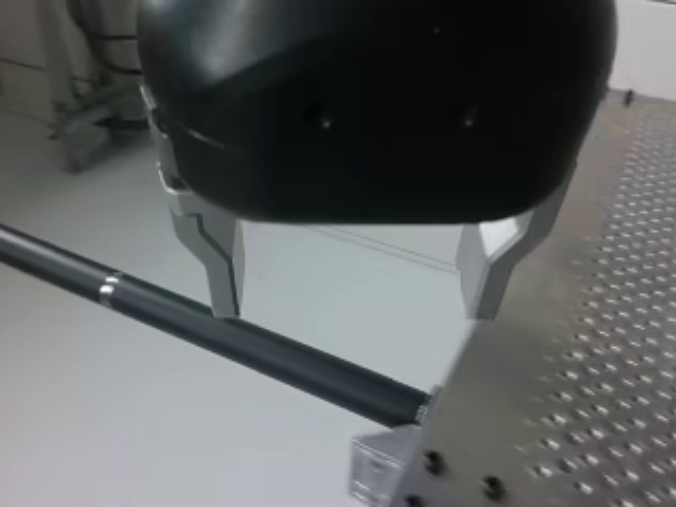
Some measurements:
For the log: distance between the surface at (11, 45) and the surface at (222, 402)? Around 1.7m
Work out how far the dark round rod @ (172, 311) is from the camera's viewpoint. Around 0.5m
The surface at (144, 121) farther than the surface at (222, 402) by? Around 0.8m
